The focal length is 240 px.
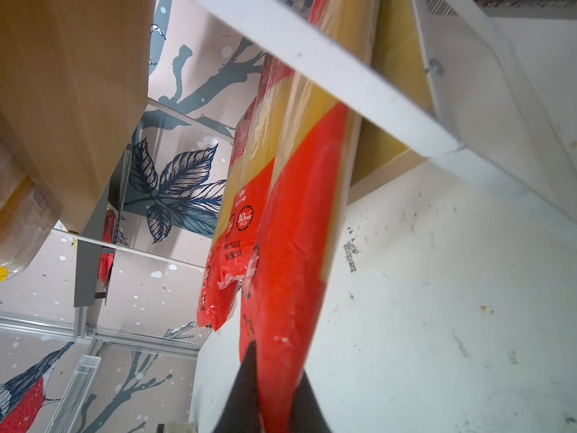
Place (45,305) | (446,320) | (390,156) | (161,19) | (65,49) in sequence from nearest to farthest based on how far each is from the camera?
1. (390,156)
2. (65,49)
3. (446,320)
4. (161,19)
5. (45,305)

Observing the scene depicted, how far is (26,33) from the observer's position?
0.104 m

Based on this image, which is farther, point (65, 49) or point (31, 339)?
point (31, 339)

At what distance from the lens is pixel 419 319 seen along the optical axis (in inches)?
9.57

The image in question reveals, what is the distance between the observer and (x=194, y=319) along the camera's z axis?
869 millimetres

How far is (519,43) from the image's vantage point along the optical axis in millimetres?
242

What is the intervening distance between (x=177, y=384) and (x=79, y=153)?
956mm

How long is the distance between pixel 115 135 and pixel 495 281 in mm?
380

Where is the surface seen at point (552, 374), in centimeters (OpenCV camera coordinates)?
(16.2, 9.1, 16.3)

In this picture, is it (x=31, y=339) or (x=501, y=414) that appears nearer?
(x=501, y=414)

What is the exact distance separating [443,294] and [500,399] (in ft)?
0.242

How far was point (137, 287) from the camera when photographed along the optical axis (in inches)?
29.19

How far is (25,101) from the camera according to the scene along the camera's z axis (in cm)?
11.6

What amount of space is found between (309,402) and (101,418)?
3.351 feet

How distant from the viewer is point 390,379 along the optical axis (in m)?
0.250

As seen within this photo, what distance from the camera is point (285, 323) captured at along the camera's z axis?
69mm

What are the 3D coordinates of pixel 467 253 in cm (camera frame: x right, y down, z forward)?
(15.6, 3.0, 22.6)

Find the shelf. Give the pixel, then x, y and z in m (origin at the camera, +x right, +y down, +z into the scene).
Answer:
[57, 94], at (-0.143, -0.071, 0.139)
